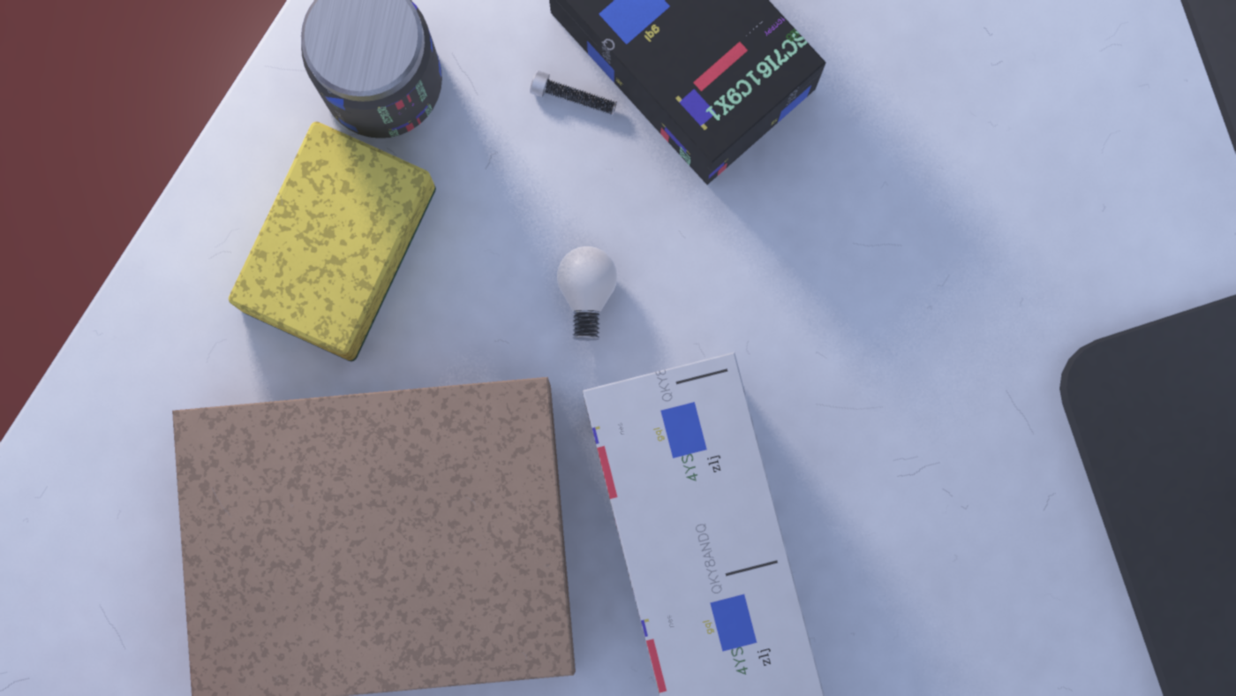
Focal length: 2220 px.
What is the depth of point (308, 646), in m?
1.060
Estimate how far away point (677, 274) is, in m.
1.130
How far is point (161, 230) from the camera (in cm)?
113.3
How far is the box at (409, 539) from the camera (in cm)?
106.6
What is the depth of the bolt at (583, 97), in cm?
112.3
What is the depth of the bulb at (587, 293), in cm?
111.0
